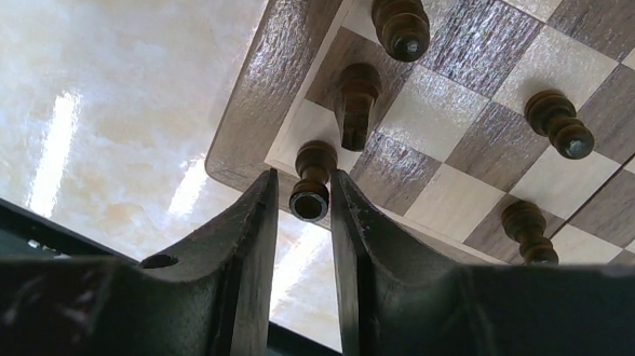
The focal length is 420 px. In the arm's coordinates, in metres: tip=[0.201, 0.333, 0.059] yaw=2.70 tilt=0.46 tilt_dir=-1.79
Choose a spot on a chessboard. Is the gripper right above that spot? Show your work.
Chessboard: at (561, 15)
Spot straight below the gripper: (304, 178)
Error right in the image ≈ 0.082 m
Error up in the image ≈ 0.056 m
Image right, in the arm's axes = (cos(yaw), sin(yaw)) = (cos(2.70), sin(2.70)) = (-0.904, 0.427)
Image up, in the arm's axes = (-sin(yaw), cos(yaw)) = (-0.427, -0.904)
Move = error right · image right + error up · image up = 0.082 · (-0.904, 0.427) + 0.056 · (-0.427, -0.904) = (-0.098, -0.016) m
New position = tip + move = (0.201, 0.333) + (-0.098, -0.016) = (0.103, 0.317) m
Distance to move = √((-0.098)² + (-0.016)²) = 0.099 m
Lined up (within 0.02 m)? 0.099 ≥ 0.02, so no
